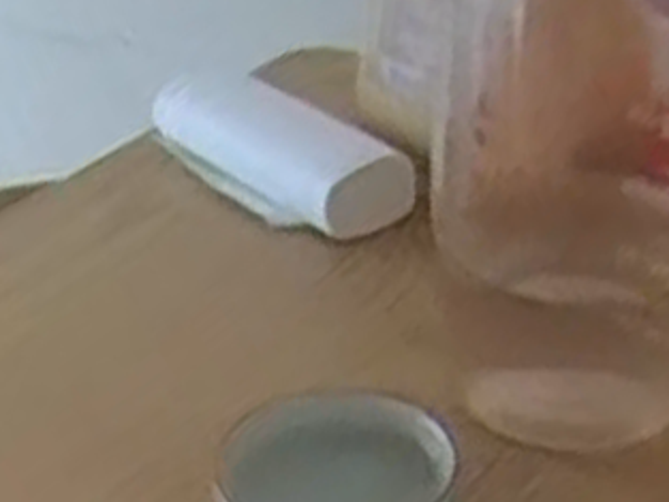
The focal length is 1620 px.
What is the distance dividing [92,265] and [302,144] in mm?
122

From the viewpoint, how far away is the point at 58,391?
2.208 feet

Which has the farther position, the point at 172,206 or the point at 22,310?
the point at 172,206

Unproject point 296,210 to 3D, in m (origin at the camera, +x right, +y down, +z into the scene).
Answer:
(-0.018, -0.019, 0.762)

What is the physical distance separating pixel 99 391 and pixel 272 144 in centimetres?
18.6

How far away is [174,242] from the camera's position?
0.771m

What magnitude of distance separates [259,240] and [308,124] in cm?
7.7

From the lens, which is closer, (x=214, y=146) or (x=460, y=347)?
(x=460, y=347)

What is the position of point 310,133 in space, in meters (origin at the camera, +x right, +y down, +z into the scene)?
(-0.012, -0.058, 0.803)

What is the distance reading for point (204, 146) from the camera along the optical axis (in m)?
0.825

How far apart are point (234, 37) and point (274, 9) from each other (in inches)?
1.80

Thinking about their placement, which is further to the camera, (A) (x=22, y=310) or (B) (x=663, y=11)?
(A) (x=22, y=310)

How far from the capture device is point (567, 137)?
629mm

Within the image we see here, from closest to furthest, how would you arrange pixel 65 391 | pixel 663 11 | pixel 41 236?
pixel 663 11, pixel 65 391, pixel 41 236

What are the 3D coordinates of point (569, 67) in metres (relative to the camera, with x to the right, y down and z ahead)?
(0.089, -0.070, 0.615)

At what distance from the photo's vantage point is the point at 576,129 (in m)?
0.624

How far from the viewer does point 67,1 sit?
3.803ft

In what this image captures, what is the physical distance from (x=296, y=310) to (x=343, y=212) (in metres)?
0.063

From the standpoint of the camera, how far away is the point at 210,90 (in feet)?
2.803

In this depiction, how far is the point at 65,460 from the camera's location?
64.0 cm

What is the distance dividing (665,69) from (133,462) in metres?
0.253

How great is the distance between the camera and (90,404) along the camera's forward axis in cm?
66.5

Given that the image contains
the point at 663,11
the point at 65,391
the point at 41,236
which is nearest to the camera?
the point at 663,11
